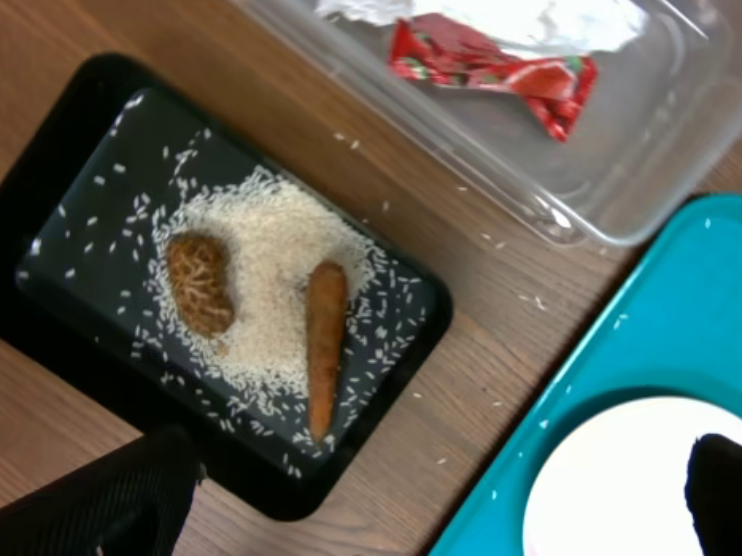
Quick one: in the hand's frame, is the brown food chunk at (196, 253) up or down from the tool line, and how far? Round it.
down by 6 centimetres
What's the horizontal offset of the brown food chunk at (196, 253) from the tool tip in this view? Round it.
left by 15 centimetres
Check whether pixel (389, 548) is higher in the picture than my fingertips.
no
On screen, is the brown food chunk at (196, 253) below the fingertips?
no
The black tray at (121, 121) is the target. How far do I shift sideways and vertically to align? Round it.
left by 21 centimetres / up by 1 centimetre
